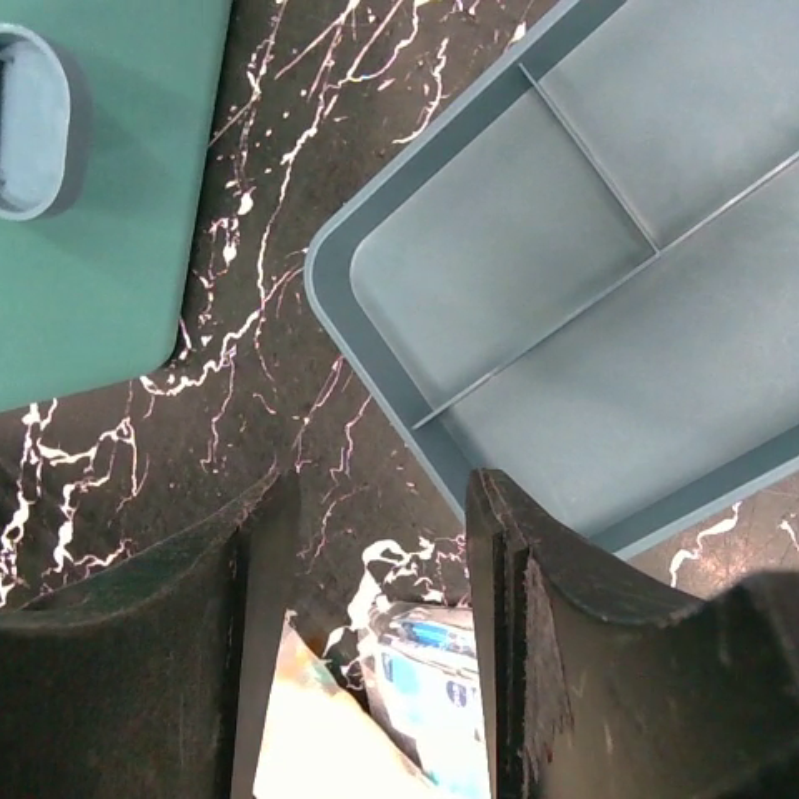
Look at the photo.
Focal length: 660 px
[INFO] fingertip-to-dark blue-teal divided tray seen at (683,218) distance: 140 mm
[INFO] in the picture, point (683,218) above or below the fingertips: above
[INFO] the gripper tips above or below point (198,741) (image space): above
